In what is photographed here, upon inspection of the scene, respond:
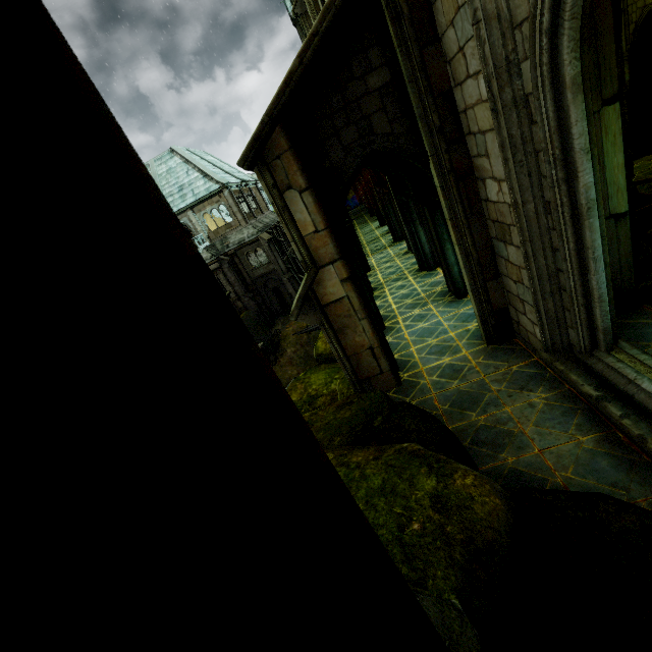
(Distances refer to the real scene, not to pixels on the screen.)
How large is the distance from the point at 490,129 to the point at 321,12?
2858 mm

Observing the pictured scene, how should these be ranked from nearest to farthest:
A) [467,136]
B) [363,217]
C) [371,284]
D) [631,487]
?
1. [631,487]
2. [467,136]
3. [371,284]
4. [363,217]

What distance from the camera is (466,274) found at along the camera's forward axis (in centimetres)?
647

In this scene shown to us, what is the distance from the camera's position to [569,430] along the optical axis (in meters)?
4.74

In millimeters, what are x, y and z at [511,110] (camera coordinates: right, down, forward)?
(2395, -2775, 4199)

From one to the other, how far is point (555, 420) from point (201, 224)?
3477 centimetres

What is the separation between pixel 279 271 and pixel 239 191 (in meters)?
10.3

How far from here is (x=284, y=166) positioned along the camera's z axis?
546 centimetres

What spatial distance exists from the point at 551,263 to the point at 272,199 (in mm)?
4611

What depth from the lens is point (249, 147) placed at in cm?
523

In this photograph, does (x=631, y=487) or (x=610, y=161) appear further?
(x=610, y=161)

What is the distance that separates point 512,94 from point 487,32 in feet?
2.49

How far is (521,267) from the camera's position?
5352mm

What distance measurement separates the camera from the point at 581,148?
12.4ft

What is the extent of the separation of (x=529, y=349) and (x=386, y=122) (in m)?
5.04

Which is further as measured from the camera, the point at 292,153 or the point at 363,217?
the point at 363,217

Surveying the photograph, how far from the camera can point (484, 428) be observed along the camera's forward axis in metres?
5.41

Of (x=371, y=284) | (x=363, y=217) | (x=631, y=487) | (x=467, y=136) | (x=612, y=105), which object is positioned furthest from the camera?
(x=363, y=217)

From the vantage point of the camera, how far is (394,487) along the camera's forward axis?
2.88 m

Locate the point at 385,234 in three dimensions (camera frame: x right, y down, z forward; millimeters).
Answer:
(3742, -5725, 20469)

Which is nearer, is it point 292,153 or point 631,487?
point 631,487

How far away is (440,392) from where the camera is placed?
657 centimetres

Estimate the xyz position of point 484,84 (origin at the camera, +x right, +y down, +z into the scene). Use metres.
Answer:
(2.04, -3.12, 4.21)
